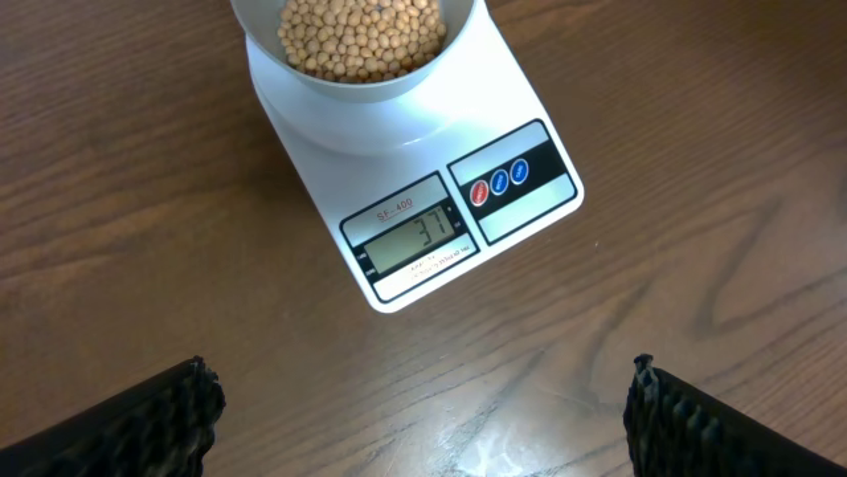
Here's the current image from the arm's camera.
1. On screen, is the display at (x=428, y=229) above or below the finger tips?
above
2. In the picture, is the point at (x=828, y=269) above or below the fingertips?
above
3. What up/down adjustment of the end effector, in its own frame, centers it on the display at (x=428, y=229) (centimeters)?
3.6 centimeters down
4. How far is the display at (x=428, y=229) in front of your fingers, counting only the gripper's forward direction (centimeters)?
~16.3 centimeters
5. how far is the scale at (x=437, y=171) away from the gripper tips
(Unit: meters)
~0.180 meters
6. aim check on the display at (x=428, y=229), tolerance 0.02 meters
nope
